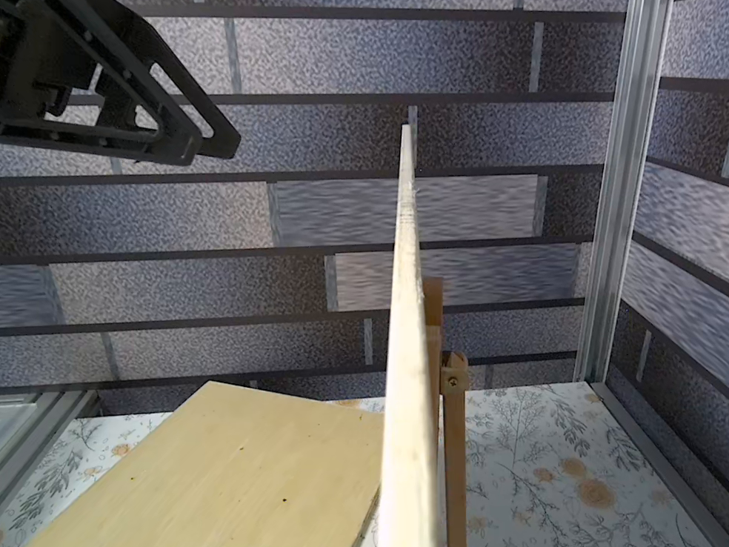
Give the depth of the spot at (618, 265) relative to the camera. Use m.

0.671 m

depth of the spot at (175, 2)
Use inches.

22.4 in

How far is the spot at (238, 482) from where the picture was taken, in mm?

543 mm

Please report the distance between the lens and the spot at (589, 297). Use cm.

70.6 cm

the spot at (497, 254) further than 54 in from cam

no

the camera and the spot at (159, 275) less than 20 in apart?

no

